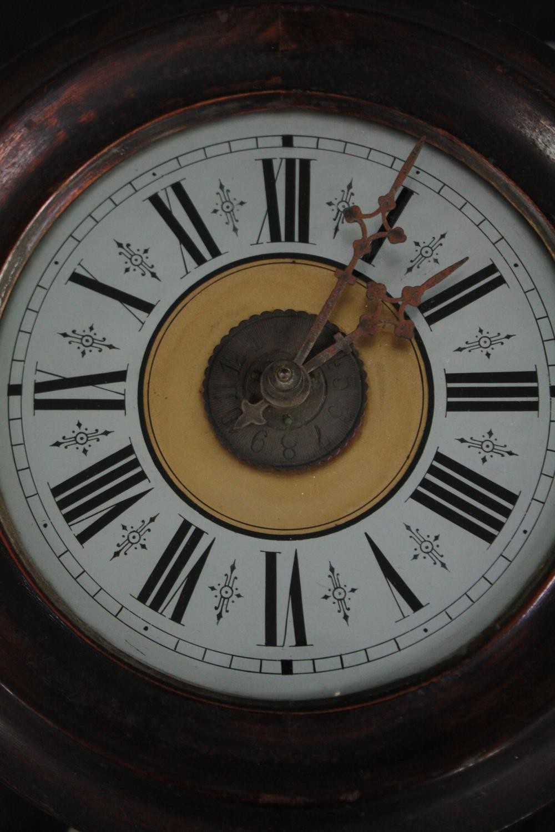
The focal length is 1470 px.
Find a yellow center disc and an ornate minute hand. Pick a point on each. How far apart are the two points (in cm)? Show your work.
Yellow center disc: pixel (279, 487), depth ≈ 55.1 cm
Ornate minute hand: pixel (361, 249), depth ≈ 53.9 cm
Offset across the image ≈ 9.3 cm
Depth offset = 55.1 − 53.9 = 1.2 cm
Distance = √(offset across the image² + depth offset²) = √(9.3² + 1.2²) = 9.4 cm
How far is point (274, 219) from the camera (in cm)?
55.2
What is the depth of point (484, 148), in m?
0.542
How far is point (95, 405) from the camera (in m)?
0.551
